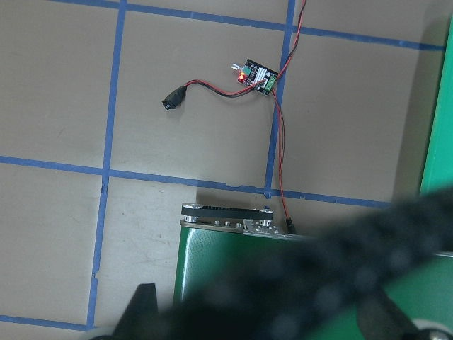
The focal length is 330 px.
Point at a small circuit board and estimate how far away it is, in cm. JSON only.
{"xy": [252, 72], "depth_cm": 46.6}
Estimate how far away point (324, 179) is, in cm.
48.5
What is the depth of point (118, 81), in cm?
47.1
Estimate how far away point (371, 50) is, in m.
0.47
